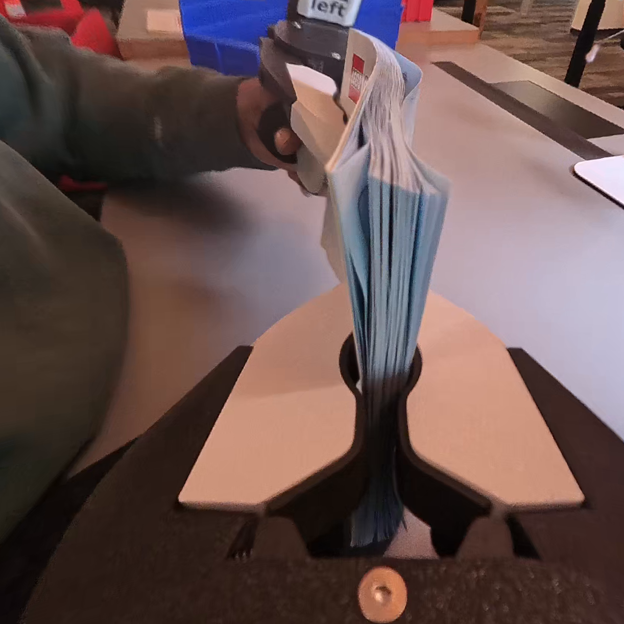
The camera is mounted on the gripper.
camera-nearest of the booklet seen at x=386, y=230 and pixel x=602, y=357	The booklet seen at x=386, y=230
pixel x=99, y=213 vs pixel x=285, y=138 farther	Pixel x=99, y=213
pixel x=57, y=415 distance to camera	237mm
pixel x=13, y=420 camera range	215mm
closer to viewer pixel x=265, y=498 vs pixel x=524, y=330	Pixel x=265, y=498
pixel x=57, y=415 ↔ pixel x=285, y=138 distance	201mm
